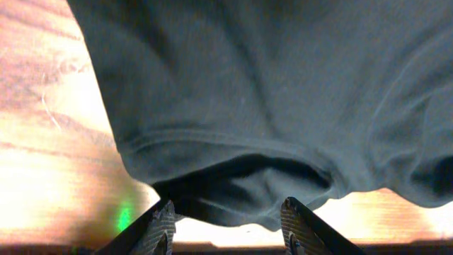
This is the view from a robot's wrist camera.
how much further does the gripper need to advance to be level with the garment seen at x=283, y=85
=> Roughly 7.0 cm.
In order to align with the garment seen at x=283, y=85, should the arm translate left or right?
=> Right.
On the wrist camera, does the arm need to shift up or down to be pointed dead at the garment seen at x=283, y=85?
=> Up.
